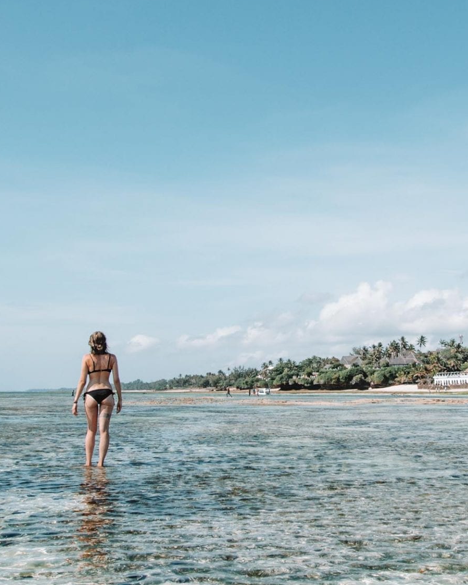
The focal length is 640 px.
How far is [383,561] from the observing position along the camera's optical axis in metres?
7.02

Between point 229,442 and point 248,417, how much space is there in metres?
20.6

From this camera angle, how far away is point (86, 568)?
21.5ft

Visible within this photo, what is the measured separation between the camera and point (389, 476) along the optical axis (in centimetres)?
1399

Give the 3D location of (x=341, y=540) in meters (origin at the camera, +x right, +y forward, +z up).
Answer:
(1.37, 7.97, -3.17)

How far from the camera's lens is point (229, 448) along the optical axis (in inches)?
818

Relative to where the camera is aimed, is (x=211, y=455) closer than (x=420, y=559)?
No

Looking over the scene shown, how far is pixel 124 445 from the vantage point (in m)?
21.7

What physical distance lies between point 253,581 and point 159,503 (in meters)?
4.45

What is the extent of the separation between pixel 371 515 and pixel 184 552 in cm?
348

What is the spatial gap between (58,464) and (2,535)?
8218 mm

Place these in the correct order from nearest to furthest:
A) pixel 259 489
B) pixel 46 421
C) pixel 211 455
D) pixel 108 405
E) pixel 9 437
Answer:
pixel 259 489, pixel 108 405, pixel 211 455, pixel 9 437, pixel 46 421

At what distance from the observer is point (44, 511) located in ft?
31.9

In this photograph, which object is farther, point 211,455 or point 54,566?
point 211,455

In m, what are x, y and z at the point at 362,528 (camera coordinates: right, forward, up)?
(1.76, 8.60, -3.25)

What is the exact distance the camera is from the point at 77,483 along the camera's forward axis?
12689mm

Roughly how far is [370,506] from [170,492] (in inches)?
146

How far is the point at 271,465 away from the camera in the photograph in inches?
634

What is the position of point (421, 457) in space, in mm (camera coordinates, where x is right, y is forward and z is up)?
(5295, 17961, -4726)

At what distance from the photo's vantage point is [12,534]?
8233 mm

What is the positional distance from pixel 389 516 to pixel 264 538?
2434 mm

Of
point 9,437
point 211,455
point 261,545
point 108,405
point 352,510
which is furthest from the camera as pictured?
point 9,437

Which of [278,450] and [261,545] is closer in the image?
[261,545]
